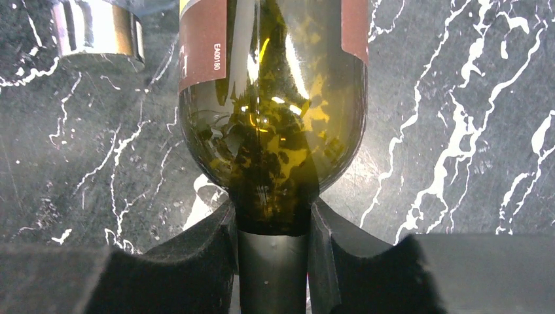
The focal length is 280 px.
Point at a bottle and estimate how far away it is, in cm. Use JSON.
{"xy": [274, 52], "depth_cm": 9.1}
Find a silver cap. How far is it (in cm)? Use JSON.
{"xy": [97, 29], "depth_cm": 11.6}
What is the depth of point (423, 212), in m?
0.19
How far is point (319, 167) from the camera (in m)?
0.10
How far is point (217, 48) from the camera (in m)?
0.09
